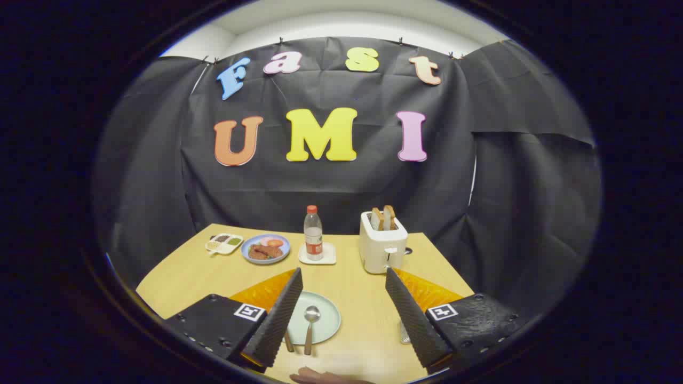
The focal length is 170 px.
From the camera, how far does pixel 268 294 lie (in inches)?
3.48

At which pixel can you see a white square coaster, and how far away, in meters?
(328, 256), 0.588 meters

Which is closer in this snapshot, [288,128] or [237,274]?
[237,274]

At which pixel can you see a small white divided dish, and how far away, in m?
(224, 243), 0.560 m

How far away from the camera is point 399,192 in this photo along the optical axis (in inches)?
33.35

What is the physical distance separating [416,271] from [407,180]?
0.517 m

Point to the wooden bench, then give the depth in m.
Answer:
(352, 277), 0.480 m

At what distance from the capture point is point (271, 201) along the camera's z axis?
0.824m

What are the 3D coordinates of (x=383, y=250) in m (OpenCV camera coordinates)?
(0.106, 0.177, 0.459)

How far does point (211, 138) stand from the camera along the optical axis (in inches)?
27.84

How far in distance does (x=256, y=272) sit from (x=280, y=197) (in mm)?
463

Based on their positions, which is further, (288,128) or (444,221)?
(444,221)

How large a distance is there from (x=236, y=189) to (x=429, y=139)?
3.511 feet

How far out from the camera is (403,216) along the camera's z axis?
2.877ft

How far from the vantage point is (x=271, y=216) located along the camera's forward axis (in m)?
0.842

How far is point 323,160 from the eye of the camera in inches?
31.20

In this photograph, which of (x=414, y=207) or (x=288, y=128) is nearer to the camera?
(x=288, y=128)

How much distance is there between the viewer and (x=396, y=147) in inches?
31.01

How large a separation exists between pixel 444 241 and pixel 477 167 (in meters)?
0.549

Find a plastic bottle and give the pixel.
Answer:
[312,233]

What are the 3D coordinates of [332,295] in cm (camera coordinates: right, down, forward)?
(-3.9, 31.4, 40.2)
